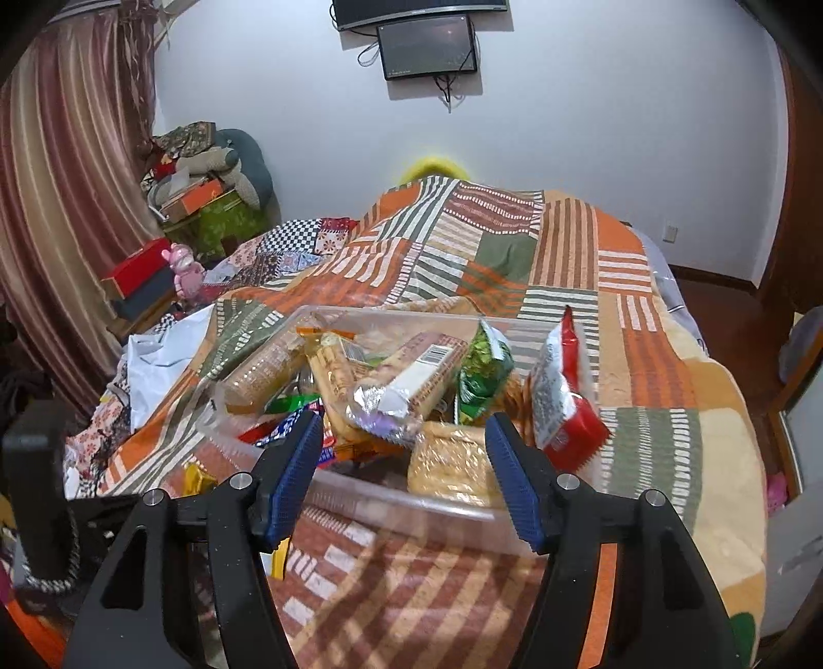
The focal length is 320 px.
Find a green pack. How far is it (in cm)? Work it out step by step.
Pixel: (481, 371)
Endpoints: (460, 367), (504, 385)
Size in pixels = sqrt((504 - 460)^2 + (385 - 367)^2) = 48 px
Real size: about 2.7 cm
Depth = focal length * real size / size in pixels = 320 * 2.7 / 48 = 18.0 cm
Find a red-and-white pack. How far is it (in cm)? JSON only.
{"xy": [560, 396], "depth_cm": 15.1}
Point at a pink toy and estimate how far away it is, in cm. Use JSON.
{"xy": [183, 270], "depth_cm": 85.0}
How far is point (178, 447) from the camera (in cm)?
25.6
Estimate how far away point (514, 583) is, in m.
0.144
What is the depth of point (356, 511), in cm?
17.0
